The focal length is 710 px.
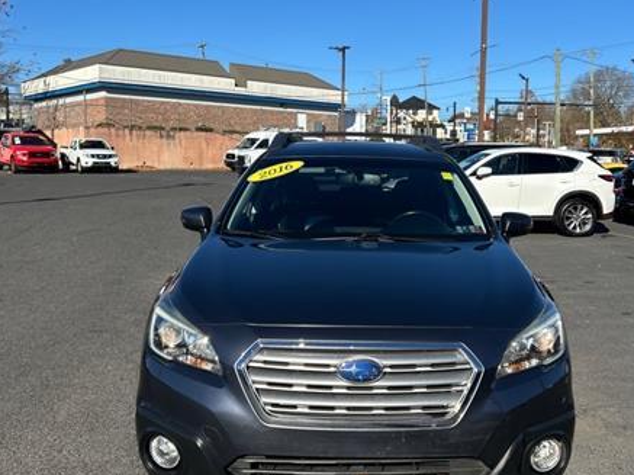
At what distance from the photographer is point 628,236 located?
13.4m

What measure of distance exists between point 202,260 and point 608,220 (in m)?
13.4

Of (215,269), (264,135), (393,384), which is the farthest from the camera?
(264,135)

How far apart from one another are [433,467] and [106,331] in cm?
428

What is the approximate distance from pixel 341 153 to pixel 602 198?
399 inches

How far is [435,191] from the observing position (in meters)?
4.43

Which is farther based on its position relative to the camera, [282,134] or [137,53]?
[137,53]

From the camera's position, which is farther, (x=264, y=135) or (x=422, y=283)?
(x=264, y=135)

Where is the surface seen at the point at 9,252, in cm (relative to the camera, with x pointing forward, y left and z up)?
(1057, 440, -20)

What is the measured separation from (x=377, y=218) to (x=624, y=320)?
146 inches

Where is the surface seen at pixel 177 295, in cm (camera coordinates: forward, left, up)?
(317, 61, -25)

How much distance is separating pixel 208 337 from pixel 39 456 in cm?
165

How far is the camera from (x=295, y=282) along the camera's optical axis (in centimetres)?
311

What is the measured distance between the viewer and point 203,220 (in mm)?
4503

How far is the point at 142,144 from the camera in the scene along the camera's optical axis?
4817 centimetres

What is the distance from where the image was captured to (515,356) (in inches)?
109

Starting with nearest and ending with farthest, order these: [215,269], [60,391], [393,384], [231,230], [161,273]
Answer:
1. [393,384]
2. [215,269]
3. [231,230]
4. [60,391]
5. [161,273]

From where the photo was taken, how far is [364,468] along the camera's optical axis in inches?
103

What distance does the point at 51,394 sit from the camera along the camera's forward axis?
4.77 metres

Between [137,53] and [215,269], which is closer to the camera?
[215,269]

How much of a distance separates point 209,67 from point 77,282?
2919 inches

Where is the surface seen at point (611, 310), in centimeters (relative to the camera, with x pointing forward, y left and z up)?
(707, -300, -74)

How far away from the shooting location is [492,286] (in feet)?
10.3
